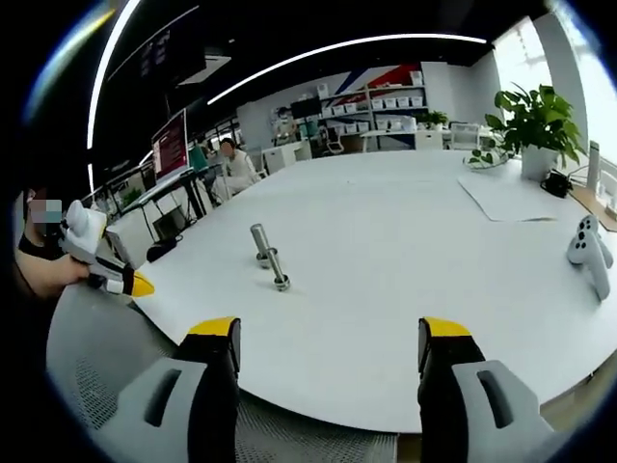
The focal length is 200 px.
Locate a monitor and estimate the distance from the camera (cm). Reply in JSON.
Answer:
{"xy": [169, 145], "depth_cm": 64.0}

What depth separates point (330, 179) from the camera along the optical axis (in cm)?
70.6

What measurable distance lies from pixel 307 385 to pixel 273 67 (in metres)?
5.09

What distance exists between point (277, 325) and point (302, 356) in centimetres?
5.2

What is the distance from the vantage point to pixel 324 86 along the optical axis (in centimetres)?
448.9

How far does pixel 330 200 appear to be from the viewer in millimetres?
526

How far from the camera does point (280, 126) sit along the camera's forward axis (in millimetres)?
4601

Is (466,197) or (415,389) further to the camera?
(466,197)

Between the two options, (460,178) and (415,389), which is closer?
(415,389)

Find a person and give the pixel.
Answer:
(231, 162)

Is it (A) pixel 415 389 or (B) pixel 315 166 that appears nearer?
(A) pixel 415 389

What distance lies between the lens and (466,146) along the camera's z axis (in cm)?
218.9

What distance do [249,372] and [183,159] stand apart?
76.4 centimetres

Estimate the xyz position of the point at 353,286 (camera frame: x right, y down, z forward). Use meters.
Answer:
(0.041, 0.068, 0.242)

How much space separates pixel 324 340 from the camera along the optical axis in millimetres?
184

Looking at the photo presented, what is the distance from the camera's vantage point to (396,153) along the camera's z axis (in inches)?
38.30

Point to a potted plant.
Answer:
(528, 121)

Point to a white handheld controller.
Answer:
[586,253]

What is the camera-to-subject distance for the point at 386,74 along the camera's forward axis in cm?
378.3

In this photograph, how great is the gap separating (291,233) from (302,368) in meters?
0.28

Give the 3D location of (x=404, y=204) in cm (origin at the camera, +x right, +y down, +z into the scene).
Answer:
(18.4, -5.7, 41.5)
